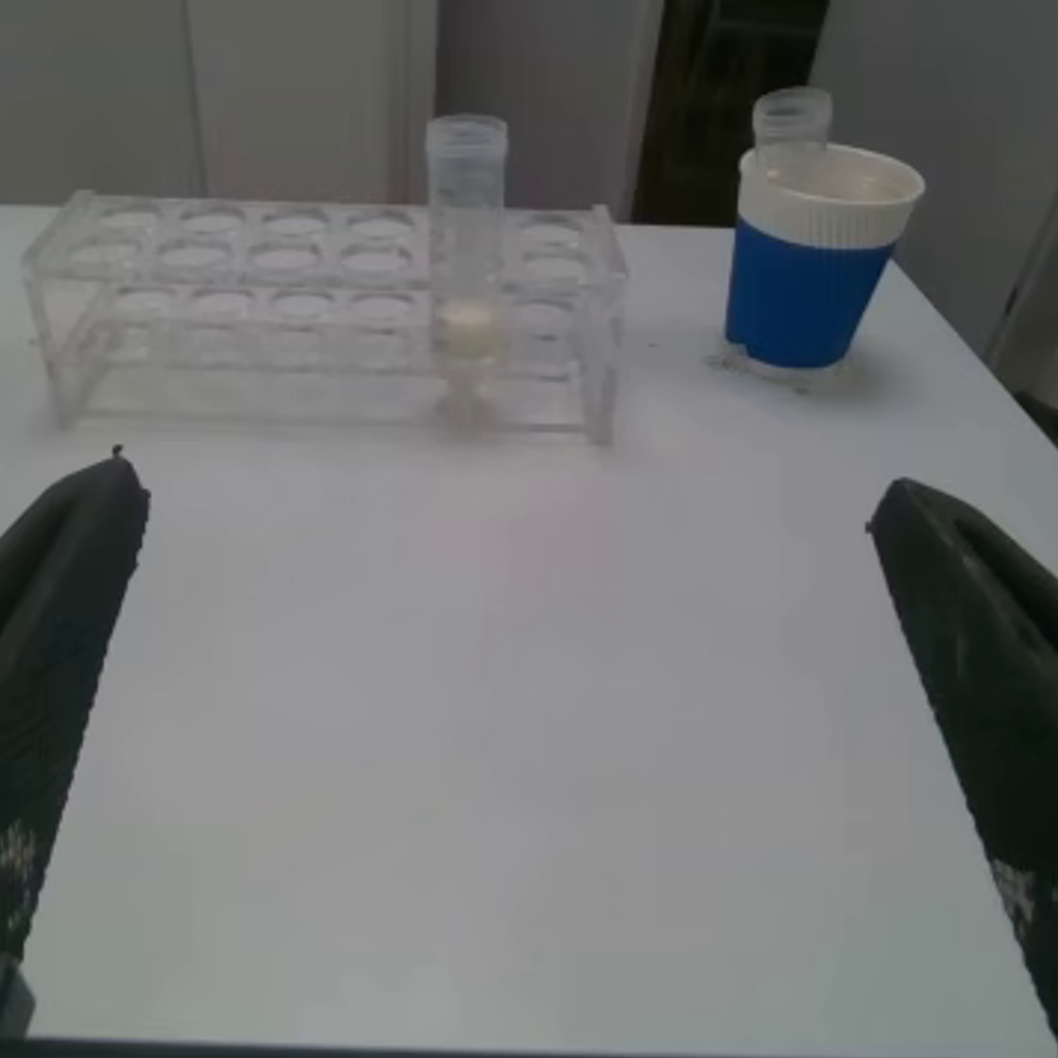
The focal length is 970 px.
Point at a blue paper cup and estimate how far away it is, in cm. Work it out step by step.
Pixel: (822, 217)
Edge pixels: (813, 373), (835, 146)
Size in the image = √((835 - 813)² + (373 - 146)²) = 228 px
Real size ≈ 10.0 cm
Depth = focal length × real size / size in the image = 970 × 10.0 / 228 = 42.5 cm
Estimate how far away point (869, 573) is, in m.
0.350
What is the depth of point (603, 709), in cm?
30.0
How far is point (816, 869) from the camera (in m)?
0.259
